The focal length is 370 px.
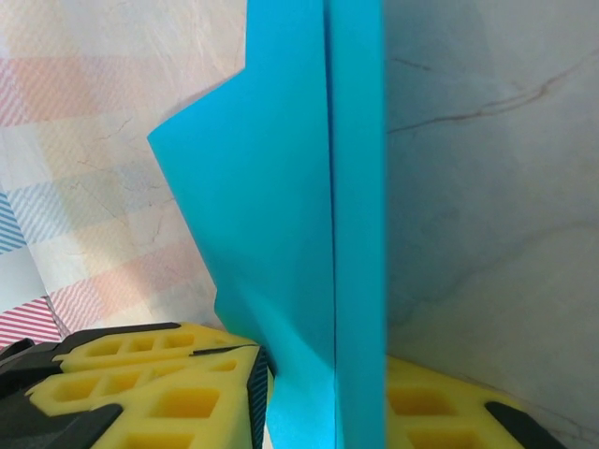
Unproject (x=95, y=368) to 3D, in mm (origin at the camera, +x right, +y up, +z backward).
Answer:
(-61, -44, -112)

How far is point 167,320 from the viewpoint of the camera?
7.28 inches

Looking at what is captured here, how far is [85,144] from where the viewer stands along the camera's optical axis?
0.18 m

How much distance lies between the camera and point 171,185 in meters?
0.12

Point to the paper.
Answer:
(290, 215)

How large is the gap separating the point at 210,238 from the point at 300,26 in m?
0.07

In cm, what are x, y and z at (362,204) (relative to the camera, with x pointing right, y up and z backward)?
(1.1, 0.4, -6.0)

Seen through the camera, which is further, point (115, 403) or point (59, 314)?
point (59, 314)

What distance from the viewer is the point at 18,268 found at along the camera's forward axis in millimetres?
551

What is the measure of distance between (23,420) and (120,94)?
0.344ft

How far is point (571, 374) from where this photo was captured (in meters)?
0.06

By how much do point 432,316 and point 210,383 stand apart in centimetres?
4.5

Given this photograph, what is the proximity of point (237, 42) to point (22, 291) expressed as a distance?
64.3 centimetres

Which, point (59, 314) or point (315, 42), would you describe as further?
point (59, 314)

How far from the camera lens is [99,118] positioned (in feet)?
0.51

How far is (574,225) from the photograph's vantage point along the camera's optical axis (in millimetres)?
49

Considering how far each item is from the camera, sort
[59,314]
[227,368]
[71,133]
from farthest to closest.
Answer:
[59,314]
[71,133]
[227,368]

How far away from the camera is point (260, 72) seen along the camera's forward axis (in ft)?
0.24
